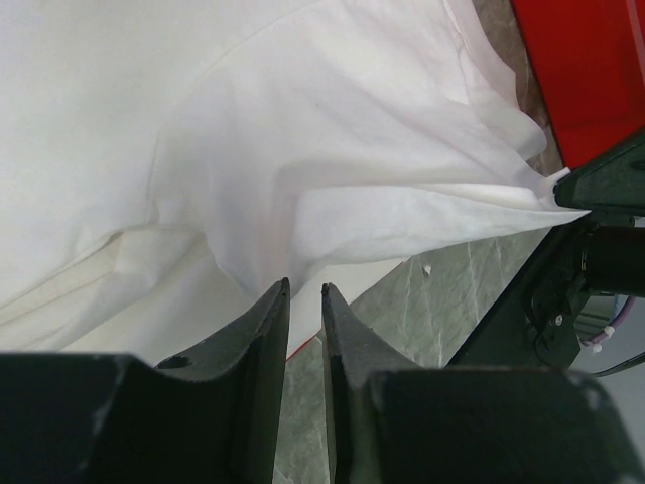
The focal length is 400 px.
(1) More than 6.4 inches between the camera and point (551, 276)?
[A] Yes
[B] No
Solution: A
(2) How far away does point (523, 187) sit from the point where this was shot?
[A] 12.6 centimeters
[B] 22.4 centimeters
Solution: B
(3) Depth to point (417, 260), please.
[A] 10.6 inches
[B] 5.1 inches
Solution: A
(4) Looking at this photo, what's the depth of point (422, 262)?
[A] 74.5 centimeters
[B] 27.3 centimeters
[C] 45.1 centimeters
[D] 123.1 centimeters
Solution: B
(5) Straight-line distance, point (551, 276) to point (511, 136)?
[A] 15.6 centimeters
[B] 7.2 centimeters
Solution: A
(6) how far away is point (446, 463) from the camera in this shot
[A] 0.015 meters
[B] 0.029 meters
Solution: B
